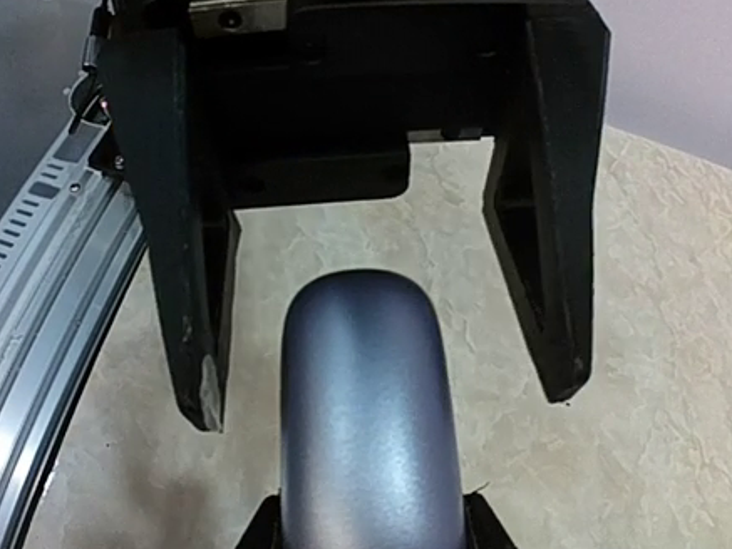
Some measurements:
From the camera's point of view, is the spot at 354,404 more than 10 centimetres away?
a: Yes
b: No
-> b
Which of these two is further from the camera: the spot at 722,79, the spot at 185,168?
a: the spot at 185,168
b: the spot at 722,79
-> b
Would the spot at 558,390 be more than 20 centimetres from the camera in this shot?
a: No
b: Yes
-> a
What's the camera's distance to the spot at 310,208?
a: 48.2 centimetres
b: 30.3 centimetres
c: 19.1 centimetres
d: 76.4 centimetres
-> a
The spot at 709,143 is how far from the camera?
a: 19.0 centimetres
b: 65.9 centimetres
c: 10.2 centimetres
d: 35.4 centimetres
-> b
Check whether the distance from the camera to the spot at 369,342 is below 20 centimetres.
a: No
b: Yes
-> b
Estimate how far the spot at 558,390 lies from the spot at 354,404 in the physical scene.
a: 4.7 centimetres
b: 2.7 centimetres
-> a
